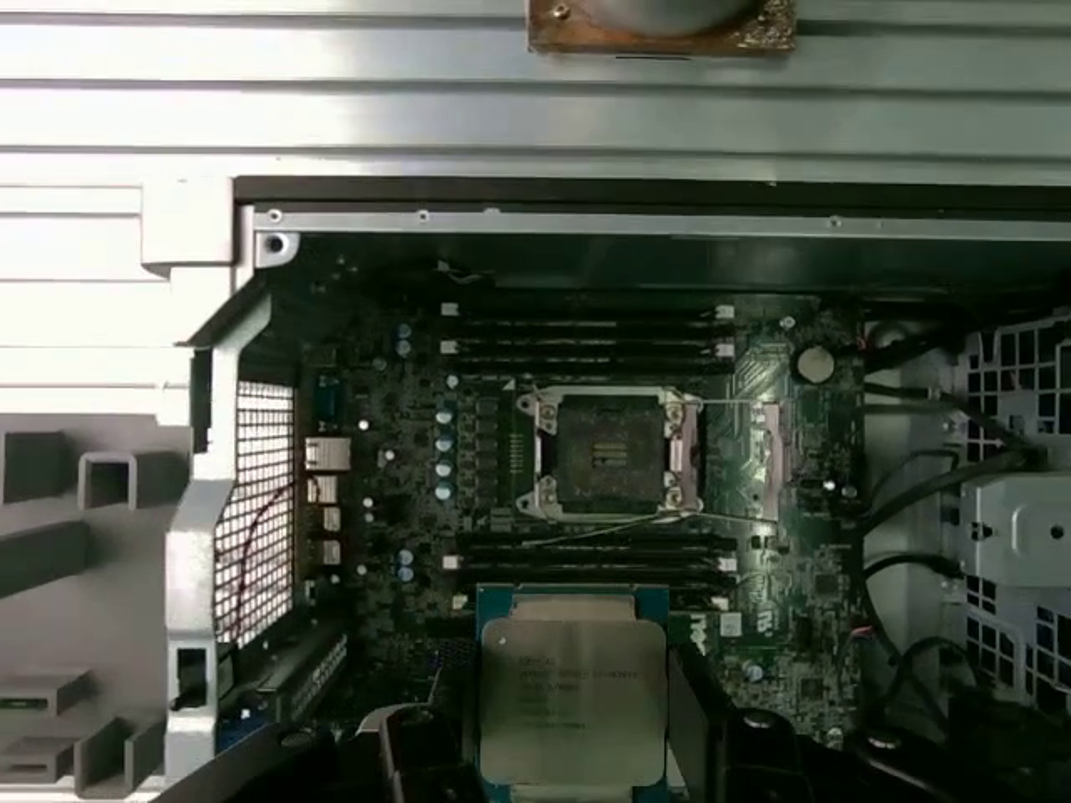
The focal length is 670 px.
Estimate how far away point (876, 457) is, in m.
0.38
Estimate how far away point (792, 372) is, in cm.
37.1
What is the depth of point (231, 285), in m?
0.22
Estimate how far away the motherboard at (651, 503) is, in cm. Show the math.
Physical size ~ 29.3 cm
Edges: (309, 486), (847, 513)
Size in pixels = sqrt((847 - 309)**2 + (513 - 486)**2) = 539 px
Depth = focal length * physical size / size in pixels = 670 * 29.3 / 539 = 36.4 cm
